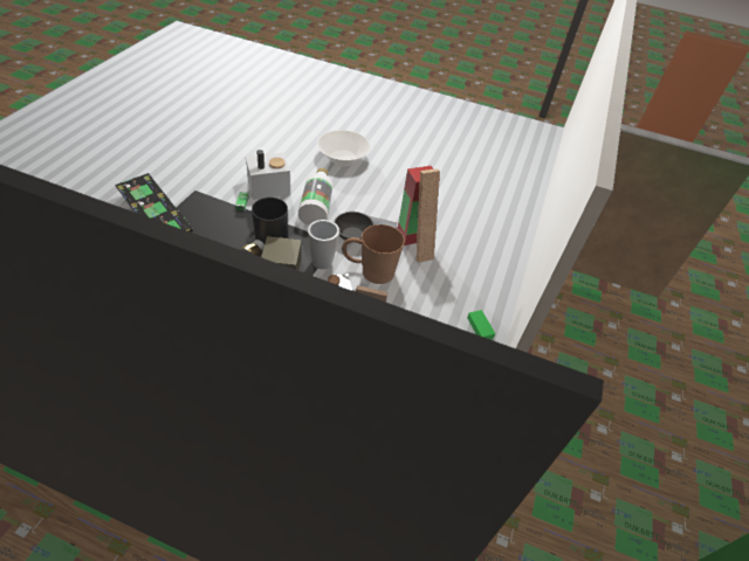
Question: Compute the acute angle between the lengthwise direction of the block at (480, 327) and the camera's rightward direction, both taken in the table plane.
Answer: about 72 degrees

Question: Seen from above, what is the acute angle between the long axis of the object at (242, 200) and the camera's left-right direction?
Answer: about 88 degrees

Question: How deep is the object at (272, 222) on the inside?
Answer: about 0.090m

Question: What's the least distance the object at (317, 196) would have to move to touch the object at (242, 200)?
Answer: about 0.133m

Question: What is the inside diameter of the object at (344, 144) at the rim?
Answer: about 0.137m

